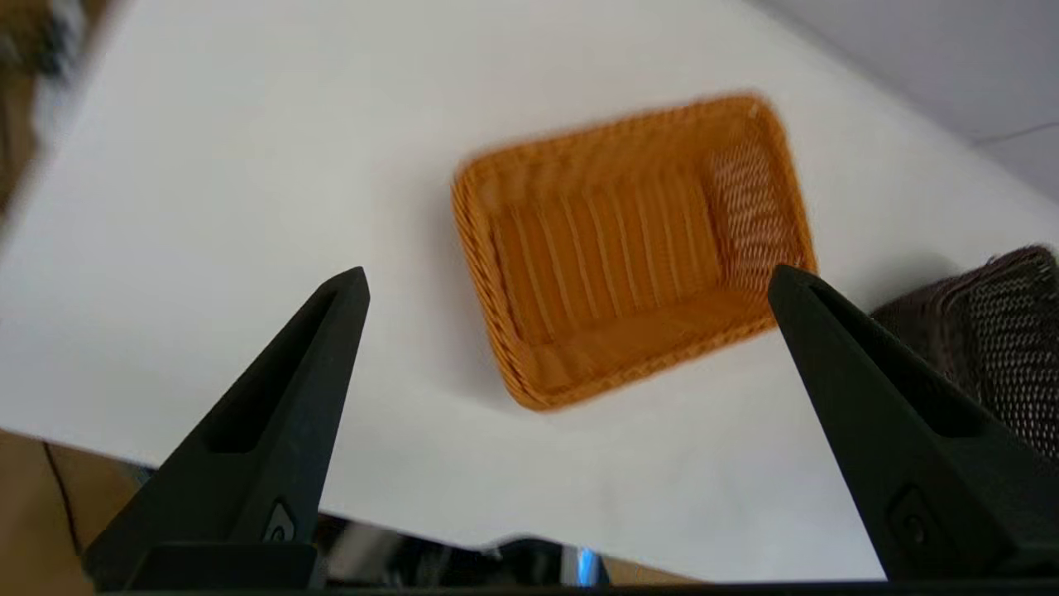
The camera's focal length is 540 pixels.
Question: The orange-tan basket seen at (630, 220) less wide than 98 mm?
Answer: No.

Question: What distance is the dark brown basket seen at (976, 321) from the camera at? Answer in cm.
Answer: 61.0 cm.

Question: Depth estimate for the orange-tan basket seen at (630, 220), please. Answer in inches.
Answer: 19.2 in.

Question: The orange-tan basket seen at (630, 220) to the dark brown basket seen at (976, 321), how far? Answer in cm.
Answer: 44.9 cm.

